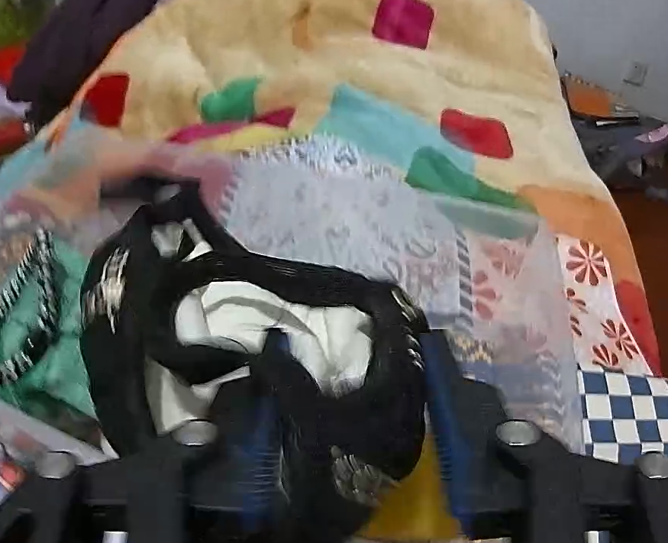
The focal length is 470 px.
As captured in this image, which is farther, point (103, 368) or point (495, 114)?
point (495, 114)

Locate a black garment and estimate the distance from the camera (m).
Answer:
(280, 337), 0.110 m

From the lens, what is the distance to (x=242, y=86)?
559 millimetres

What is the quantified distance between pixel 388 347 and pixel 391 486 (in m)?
0.033

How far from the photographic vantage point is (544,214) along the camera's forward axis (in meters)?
0.400

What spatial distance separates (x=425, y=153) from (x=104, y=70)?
52.3cm

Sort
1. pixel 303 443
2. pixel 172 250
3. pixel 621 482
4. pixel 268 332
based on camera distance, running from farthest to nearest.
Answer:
1. pixel 172 250
2. pixel 268 332
3. pixel 303 443
4. pixel 621 482

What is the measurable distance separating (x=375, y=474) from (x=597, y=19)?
1685 millimetres

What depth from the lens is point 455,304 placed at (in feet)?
0.879

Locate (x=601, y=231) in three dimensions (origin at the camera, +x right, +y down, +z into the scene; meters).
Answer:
(0.245, -0.033, 0.385)

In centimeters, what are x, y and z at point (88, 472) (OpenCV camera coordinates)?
(-4.5, 3.8, 7.3)

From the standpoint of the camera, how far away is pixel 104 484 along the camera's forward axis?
0.071 m

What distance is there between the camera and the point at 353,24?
2.001 feet

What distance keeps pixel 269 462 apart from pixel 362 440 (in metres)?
0.024

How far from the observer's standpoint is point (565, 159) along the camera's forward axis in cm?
48.2

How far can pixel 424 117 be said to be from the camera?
0.516 metres

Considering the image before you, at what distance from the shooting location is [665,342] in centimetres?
89.5

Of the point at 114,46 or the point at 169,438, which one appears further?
the point at 114,46
